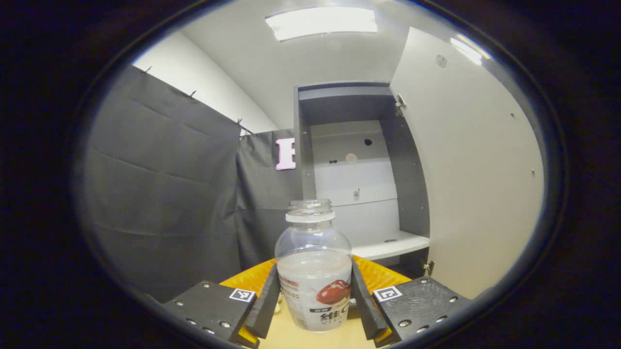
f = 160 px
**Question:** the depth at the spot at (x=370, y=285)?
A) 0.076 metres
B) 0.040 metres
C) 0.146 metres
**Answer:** A) 0.076 metres

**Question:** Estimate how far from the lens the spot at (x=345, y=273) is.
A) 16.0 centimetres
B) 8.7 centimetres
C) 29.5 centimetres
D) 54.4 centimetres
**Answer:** B) 8.7 centimetres

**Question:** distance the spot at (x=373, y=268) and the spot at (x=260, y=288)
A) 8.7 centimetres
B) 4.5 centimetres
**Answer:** A) 8.7 centimetres

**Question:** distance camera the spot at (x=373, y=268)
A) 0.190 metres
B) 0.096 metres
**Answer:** B) 0.096 metres

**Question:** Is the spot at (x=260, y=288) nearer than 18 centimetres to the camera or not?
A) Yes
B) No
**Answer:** A) Yes

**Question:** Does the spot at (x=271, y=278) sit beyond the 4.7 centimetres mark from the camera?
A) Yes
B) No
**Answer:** A) Yes

